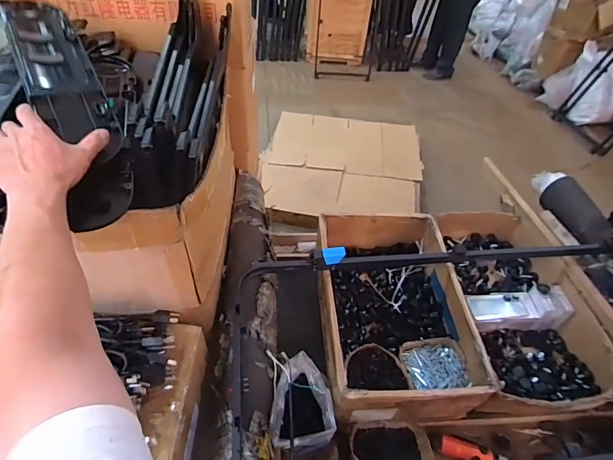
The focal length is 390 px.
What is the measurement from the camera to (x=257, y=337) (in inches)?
33.55

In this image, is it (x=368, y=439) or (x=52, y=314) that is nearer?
(x=52, y=314)

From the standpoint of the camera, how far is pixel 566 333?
104.8cm

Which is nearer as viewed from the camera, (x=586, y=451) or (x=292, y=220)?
(x=586, y=451)

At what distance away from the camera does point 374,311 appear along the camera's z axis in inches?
43.54

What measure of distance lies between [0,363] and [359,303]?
35.39 inches

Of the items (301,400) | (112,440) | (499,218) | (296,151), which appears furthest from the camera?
(296,151)

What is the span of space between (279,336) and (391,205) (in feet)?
4.791

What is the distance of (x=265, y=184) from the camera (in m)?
2.333

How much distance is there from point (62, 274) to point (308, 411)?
620mm

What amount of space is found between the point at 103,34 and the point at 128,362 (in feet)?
2.388

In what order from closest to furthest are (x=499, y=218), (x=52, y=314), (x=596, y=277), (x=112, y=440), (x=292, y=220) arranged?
(x=112, y=440) < (x=52, y=314) < (x=596, y=277) < (x=499, y=218) < (x=292, y=220)

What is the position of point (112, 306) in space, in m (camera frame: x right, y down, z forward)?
(-0.368, 0.146, 0.741)

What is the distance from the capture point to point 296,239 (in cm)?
133.6

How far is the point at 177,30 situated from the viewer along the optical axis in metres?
0.789

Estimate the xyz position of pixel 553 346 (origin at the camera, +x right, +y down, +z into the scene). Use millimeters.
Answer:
(665, 314, 1053)

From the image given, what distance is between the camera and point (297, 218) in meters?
2.230

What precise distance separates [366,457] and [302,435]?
144mm

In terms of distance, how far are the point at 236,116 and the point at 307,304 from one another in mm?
552

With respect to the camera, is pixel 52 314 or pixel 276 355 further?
pixel 276 355

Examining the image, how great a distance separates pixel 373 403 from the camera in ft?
2.614

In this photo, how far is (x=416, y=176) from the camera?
2.418 m

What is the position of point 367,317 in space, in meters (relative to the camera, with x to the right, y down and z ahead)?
(0.172, 0.247, 1.102)
